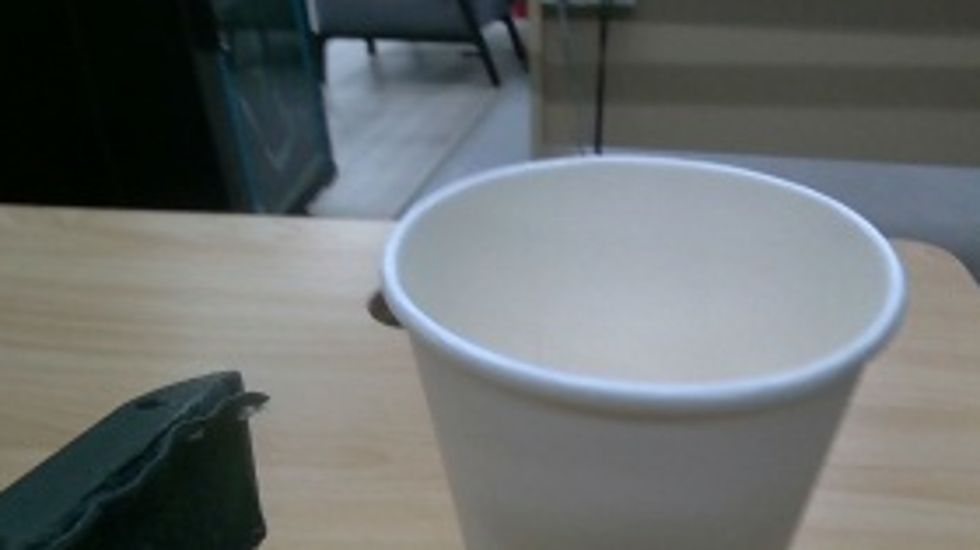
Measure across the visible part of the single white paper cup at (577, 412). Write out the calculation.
Physical size ≈ 7.3 cm
Edge pixels: (402, 331), (799, 515)
Size in the image = √((799 − 402)² + (515 − 331)²) = 438 px
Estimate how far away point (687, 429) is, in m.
0.102
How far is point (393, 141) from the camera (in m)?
2.610
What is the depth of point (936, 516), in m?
0.230
